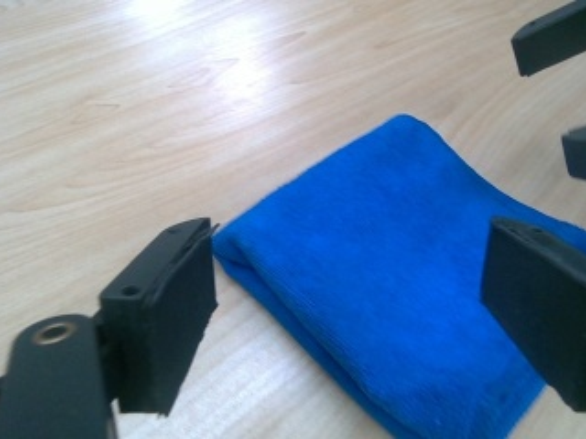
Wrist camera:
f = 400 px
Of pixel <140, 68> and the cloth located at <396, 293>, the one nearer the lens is the cloth located at <396, 293>.
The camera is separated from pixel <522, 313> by 9 cm.
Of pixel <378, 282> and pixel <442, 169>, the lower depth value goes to pixel <378, 282>.
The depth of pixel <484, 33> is 36 cm.
